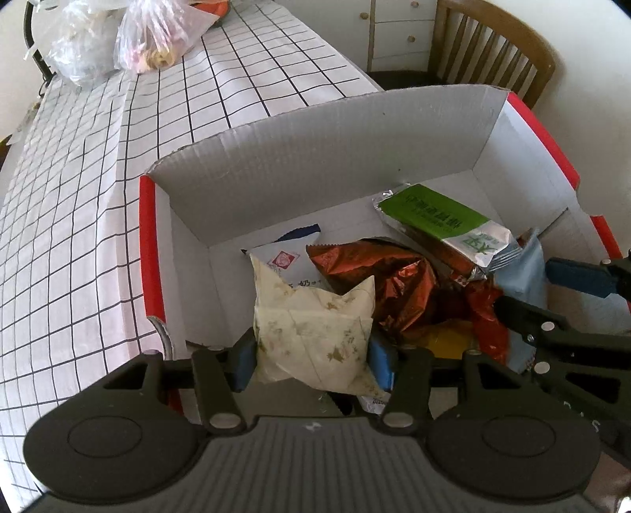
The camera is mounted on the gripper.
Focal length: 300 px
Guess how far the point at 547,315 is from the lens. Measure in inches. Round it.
4

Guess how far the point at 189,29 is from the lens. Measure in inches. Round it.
14

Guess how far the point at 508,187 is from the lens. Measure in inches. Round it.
8

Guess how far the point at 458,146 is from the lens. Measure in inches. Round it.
9

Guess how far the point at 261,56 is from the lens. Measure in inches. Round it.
14

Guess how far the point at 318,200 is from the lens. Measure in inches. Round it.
9

